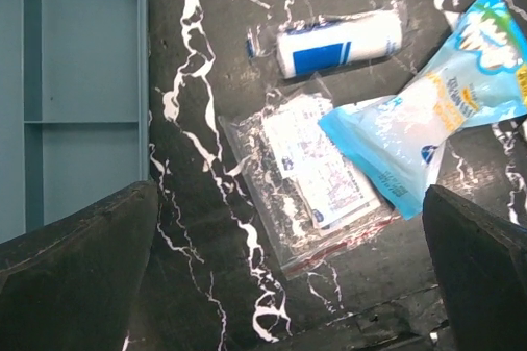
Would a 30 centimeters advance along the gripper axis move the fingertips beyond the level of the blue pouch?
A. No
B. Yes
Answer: B
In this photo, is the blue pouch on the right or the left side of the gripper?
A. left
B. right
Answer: B
